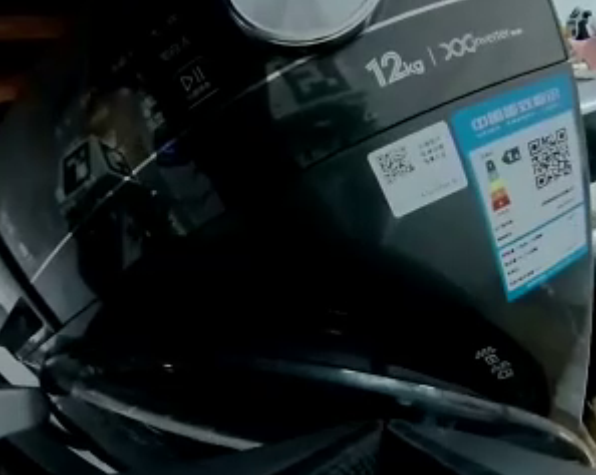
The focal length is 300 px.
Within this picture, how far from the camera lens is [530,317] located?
151 mm

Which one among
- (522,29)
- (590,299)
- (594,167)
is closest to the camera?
(522,29)

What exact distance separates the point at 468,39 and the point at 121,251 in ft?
0.687

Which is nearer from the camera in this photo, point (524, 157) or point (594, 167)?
point (524, 157)

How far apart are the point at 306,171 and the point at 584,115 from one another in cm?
60.8

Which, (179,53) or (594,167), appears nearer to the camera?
(179,53)

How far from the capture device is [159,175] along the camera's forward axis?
15.4 cm

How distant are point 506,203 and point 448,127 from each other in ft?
0.164

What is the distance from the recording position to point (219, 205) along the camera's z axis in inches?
6.06

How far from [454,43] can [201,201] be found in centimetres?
13.6

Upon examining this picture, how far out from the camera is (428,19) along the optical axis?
10.6 centimetres

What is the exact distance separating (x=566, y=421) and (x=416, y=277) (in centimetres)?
28.0

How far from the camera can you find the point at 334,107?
0.126 metres

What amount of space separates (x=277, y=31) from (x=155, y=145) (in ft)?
0.258

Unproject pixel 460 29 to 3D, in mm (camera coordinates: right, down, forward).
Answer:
(62, -92, 104)

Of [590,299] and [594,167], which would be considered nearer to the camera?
[590,299]

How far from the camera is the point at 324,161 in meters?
0.136

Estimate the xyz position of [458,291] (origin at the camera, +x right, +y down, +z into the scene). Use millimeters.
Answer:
(88, 30, 150)

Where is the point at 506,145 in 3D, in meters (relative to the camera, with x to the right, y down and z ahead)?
(0.094, -0.047, 0.118)

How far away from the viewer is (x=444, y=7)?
0.336ft

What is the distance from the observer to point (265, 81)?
5.01 inches

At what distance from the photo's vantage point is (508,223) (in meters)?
0.131

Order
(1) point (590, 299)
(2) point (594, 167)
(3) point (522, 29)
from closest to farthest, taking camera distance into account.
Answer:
(3) point (522, 29) → (1) point (590, 299) → (2) point (594, 167)
